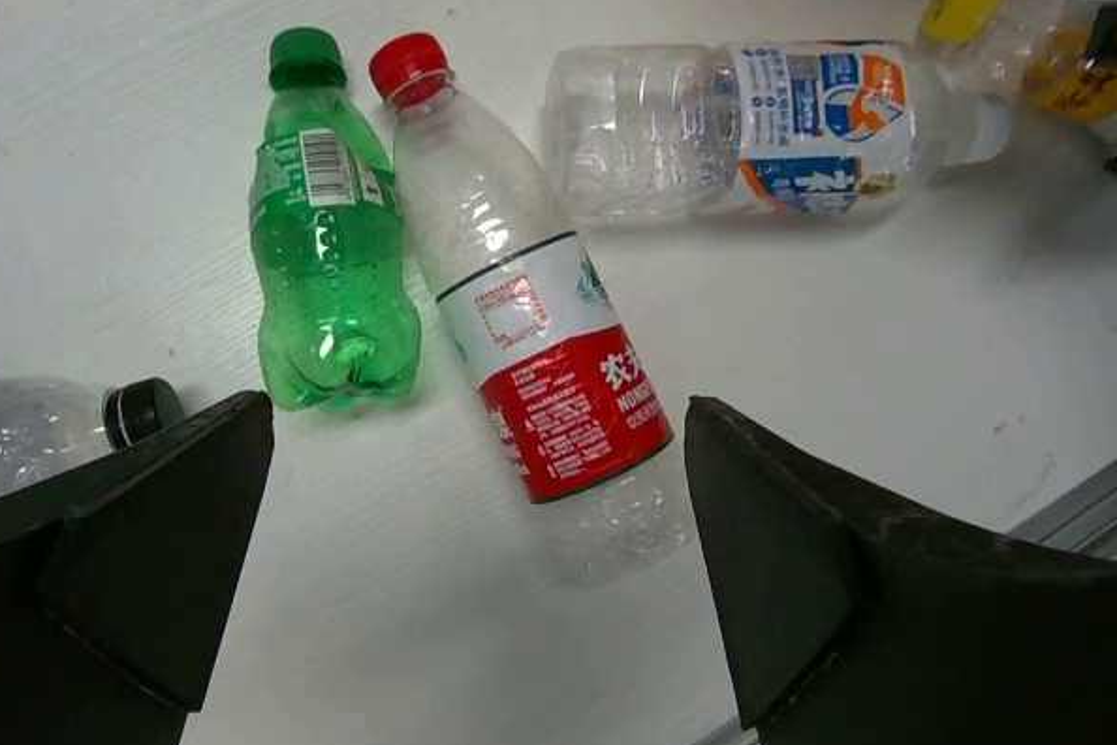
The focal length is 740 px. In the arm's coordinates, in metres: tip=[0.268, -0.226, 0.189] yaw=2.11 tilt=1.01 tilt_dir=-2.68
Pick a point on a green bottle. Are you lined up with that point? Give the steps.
Green bottle: pixel (341, 320)
Spot straight below the gripper: (444, 414)
Offset right in the image ≈ -0.040 m
Offset up in the image ≈ 0.033 m
Image right, in the arm's axes = (cos(yaw), sin(yaw)) = (cos(2.11), sin(2.11)) = (-0.513, 0.858)
Image up, in the arm's axes = (-sin(yaw), cos(yaw)) = (-0.858, -0.513)
Move = offset right × image right + offset up × image up = -0.040 × (-0.513, 0.858) + 0.033 × (-0.858, -0.513) = (-0.008, -0.051) m
Goal = tip + move = (0.268, -0.226) + (-0.008, -0.051) = (0.260, -0.277) m
Distance to move = √((-0.008)² + (-0.051)²) = 0.052 m
Lined up (within 0.02 m)? 0.052 ≥ 0.02, so no
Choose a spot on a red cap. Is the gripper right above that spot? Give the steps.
Red cap: pixel (409, 59)
Spot straight below the gripper: (444, 414)
Offset right in the image ≈ -0.017 m
Offset up in the image ≈ 0.141 m
Image right, in the arm's axes = (cos(yaw), sin(yaw)) = (cos(2.11), sin(2.11)) = (-0.513, 0.858)
Image up, in the arm's axes = (-sin(yaw), cos(yaw)) = (-0.858, -0.513)
Move = offset right × image right + offset up × image up = -0.017 × (-0.513, 0.858) + 0.141 × (-0.858, -0.513) = (-0.112, -0.087) m
Goal = tip + move = (0.268, -0.226) + (-0.112, -0.087) = (0.156, -0.313) m
Distance to move = √((-0.112)² + (-0.087)²) = 0.142 m
Lined up (within 0.02 m)? 0.142 ≥ 0.02, so no
